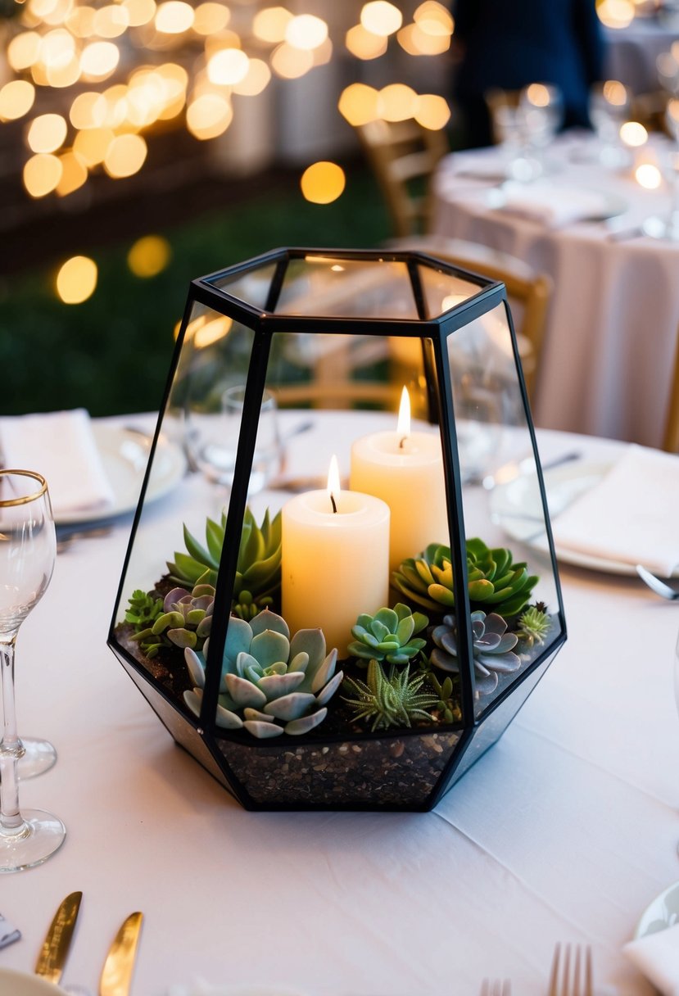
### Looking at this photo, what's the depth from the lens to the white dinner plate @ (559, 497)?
Approx. 1.23 m

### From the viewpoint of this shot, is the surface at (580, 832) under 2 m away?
Yep

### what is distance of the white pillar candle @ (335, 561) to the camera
Approx. 0.91 m

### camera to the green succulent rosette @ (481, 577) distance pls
Approx. 0.94 m

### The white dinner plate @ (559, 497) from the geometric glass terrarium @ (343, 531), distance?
Approx. 0.37 m

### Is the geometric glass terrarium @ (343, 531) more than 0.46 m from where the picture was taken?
Yep

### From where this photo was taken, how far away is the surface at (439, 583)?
Approx. 0.92 m

